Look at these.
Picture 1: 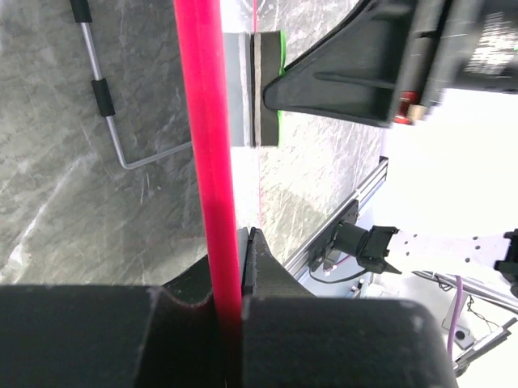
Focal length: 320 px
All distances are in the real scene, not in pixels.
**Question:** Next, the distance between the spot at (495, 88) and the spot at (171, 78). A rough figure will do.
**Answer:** The distance is about 241mm.

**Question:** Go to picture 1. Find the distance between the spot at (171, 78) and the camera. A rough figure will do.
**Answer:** I'd estimate 277mm.

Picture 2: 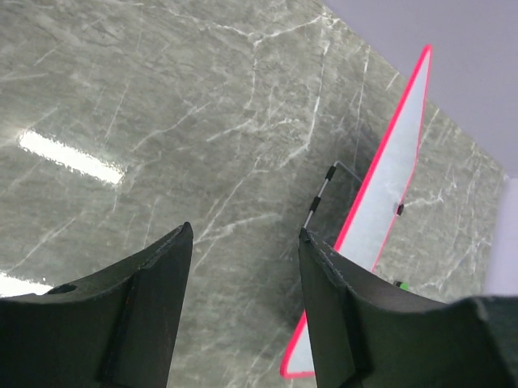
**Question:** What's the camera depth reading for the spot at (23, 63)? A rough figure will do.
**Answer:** It's 354mm away.

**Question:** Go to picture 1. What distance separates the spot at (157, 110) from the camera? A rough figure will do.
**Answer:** Depth: 275mm.

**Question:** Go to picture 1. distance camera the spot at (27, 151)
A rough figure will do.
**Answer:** It's roughly 210mm from the lens.

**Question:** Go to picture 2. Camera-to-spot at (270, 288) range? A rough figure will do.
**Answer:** I'd say 495mm.

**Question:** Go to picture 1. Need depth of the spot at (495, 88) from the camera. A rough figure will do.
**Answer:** Close to 195mm.

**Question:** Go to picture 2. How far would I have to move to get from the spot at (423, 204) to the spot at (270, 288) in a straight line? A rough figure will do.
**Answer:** The distance is about 407mm.

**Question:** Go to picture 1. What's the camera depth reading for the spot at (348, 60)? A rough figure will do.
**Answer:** Depth: 188mm.

